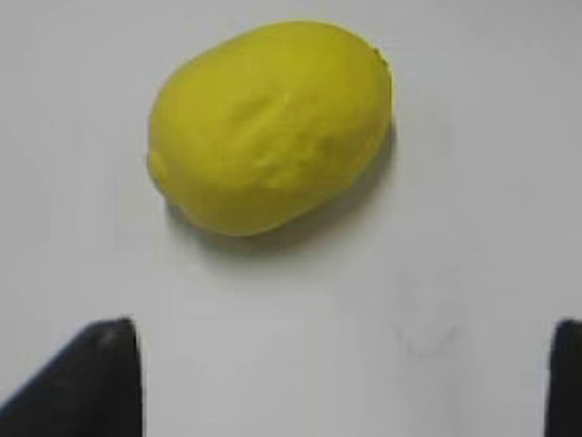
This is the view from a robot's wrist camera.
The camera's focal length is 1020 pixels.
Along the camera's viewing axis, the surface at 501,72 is 38cm out.
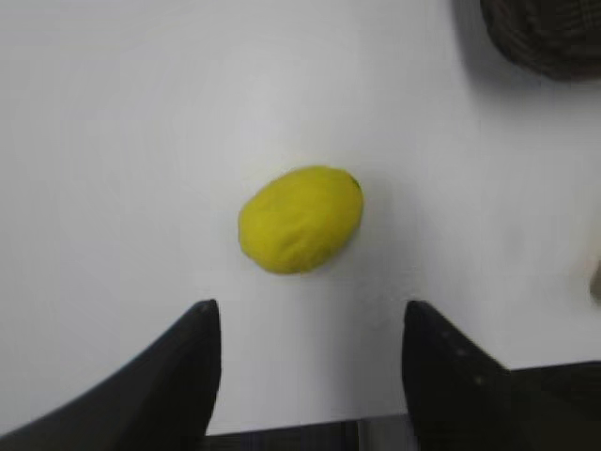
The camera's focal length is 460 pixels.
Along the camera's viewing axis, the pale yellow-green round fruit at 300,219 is 28cm out.
